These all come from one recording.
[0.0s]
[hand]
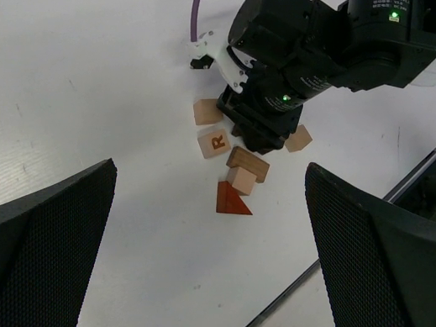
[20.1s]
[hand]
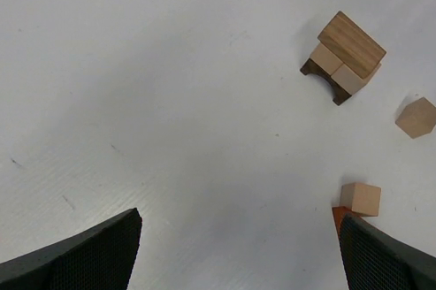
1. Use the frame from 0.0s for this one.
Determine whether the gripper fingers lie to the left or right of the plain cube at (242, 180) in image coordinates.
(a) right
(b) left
(b)
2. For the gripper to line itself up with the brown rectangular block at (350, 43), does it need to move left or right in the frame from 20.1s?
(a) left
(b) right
(b)
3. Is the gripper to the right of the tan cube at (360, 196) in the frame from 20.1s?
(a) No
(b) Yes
(a)
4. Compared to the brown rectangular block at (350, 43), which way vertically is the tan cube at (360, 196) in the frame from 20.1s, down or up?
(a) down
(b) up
(a)
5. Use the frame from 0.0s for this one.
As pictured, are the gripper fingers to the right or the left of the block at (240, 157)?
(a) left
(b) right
(a)
